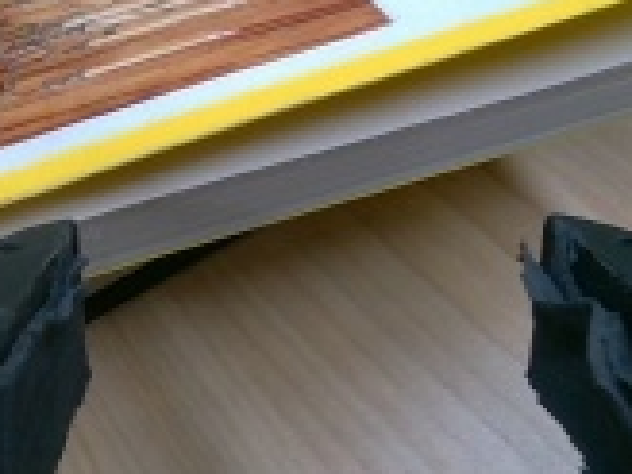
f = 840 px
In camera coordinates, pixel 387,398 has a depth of 16.3 centimeters.
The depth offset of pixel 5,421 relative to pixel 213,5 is -6.8 centimeters.
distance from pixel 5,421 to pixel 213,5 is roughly 8.7 centimeters
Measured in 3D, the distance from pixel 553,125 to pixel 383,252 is 4.7 centimeters.
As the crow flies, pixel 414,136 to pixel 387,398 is 5.4 centimeters.
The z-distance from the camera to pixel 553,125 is 15.2 centimeters.
